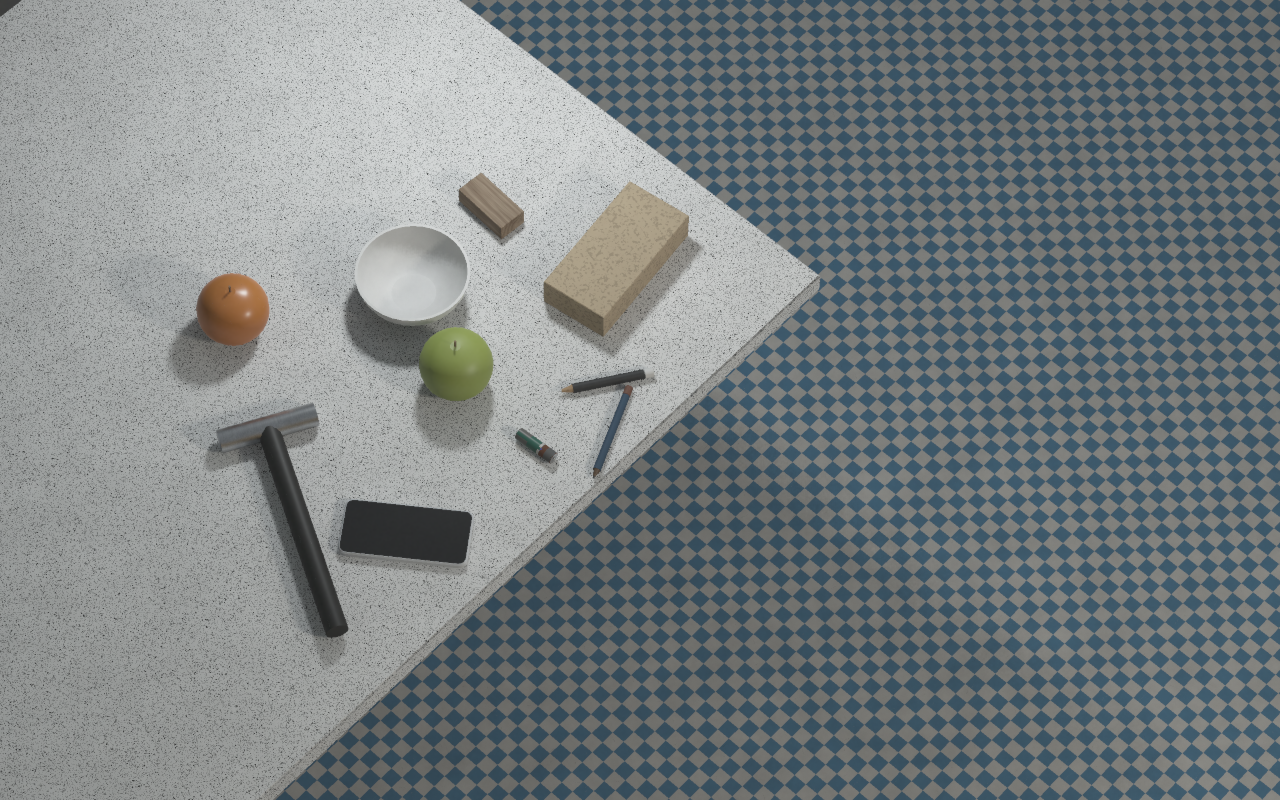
dist the hammer at (292,500) to point (390,278)?
[a] 0.5 feet [b] 0.7 feet [c] 0.3 feet [d] 1.0 feet
d

Roughly how far is the block at (491,205) from the bowl at (412,274) in the actual scene?
[a] 1.1 feet [b] 0.6 feet [c] 0.4 feet [d] 0.8 feet
c

From the camera, how far is the bowl at (412,274)?
[a] 6.2 feet [b] 13.1 feet
b

the depth at point (282,469)?
[a] 12.6 feet [b] 25.0 feet [c] 49.8 feet [d] 6.3 feet
a

Need depth of the pen at (612,430) from the camera.
[a] 7.7 feet [b] 12.7 feet
b

Please verify whether the lens is less than 30 feet from the hammer at (292,500).
[a] Yes [b] No
a

